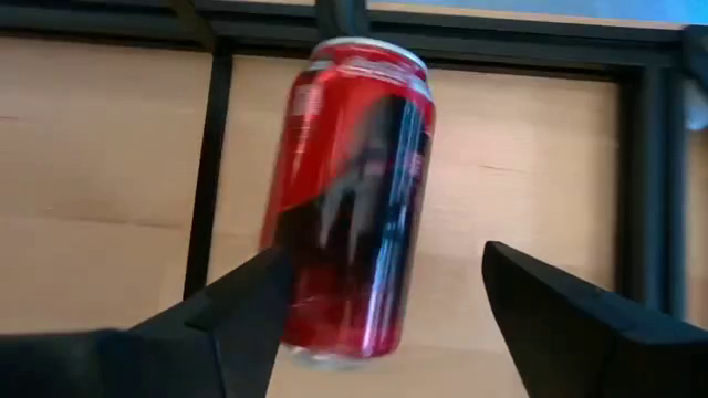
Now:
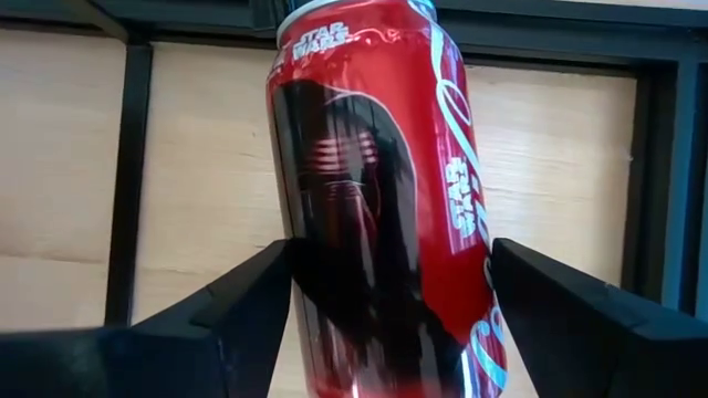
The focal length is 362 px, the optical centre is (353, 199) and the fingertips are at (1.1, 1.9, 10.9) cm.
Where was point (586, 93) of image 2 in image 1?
[575, 92]
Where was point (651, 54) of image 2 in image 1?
[622, 61]
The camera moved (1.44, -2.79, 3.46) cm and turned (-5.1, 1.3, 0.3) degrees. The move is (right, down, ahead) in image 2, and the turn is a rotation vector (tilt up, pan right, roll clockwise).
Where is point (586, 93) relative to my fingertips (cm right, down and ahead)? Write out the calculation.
Same point in image 1: (575, 92)
Lens distortion: small
Without the rotation = (575, 92) rotated by (5.1, -1.3, -0.3) degrees = (570, 56)
Disparity in y = 56 − 93 = -37 px
Pixels from centre = 56 − 199 = -143 px
Depth = (focal length × move down − pixels from centre × move ahead) ÷ disparity = (362 × (-2.79) − (-143) × 3.46) ÷ (-37) = (-1009.98 − (-494.78)) ÷ (-37) = -515.2 ÷ (-37) = 13.9 cm
Right of the camera ≈ 9.1 cm
Down from the camera ≈ -4.1 cm
Offset = (right, down, depth) − fingertips = (9.1, -4.1, 13.9) − (1.1, 1.9, 10.9) = (8.0, -6.0, 3.0) cm
Between the fingers? no
